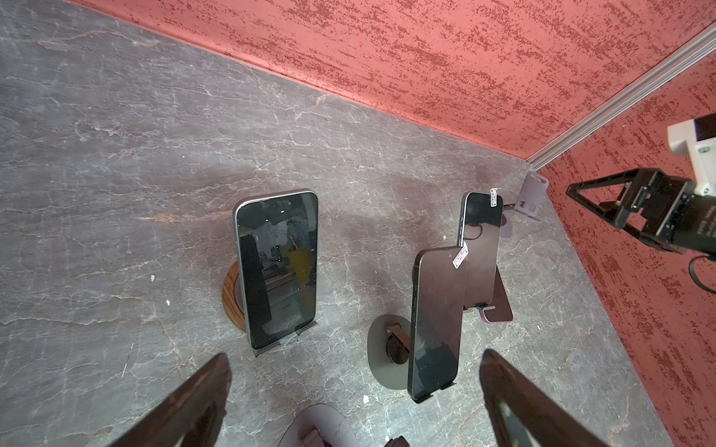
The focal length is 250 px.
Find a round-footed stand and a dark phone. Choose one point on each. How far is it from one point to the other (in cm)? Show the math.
Round-footed stand: at (386, 352), depth: about 32.3 cm
Dark phone: at (277, 221), depth: about 20.6 cm
Difference in the image plane: about 18.9 cm
Depth difference = 32.3 - 20.6 = 11.7 cm
Straight-line distance = sqrt(difference in the image plane^2 + depth difference^2) = sqrt(18.9^2 + 11.7^2) = 22.2 cm
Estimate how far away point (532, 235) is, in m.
0.60
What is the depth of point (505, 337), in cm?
42.1
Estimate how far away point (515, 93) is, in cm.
59.6
